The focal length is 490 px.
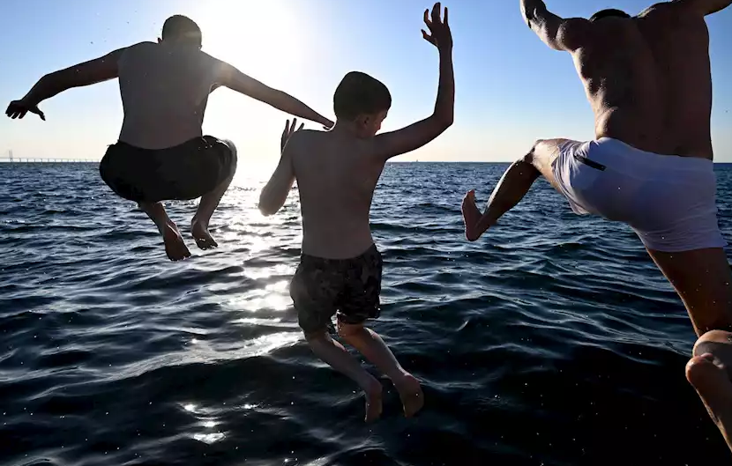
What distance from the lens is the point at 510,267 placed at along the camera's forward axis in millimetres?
9114

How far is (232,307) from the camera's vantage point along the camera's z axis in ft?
22.6

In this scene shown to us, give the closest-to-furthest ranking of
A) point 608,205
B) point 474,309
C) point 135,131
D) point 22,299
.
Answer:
point 608,205, point 135,131, point 474,309, point 22,299

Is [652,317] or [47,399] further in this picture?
[652,317]

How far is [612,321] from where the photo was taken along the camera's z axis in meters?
5.95

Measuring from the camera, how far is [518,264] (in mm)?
9366

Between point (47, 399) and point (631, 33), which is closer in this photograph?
point (631, 33)

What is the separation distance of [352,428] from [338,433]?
125 mm

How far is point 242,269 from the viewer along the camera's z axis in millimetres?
9281

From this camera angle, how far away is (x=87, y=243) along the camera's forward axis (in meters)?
12.9

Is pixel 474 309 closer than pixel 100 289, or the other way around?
pixel 474 309

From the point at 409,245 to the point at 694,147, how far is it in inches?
364

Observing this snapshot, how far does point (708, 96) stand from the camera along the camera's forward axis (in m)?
2.52

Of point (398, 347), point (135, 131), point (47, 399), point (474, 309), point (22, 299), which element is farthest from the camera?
point (22, 299)

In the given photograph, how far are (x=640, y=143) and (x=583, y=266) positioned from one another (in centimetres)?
741

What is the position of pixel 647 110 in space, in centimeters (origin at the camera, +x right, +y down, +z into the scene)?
(155, -67, 251)

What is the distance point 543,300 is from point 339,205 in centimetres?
473

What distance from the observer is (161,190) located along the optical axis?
142 inches

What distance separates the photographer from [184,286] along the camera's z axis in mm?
8141

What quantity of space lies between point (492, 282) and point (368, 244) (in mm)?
4996

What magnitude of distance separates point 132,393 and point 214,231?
10606 mm

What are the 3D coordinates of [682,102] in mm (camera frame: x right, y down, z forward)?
(1737, -714, 2486)

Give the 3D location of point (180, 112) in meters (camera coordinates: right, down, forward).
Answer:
(-1.31, -0.87, 3.56)
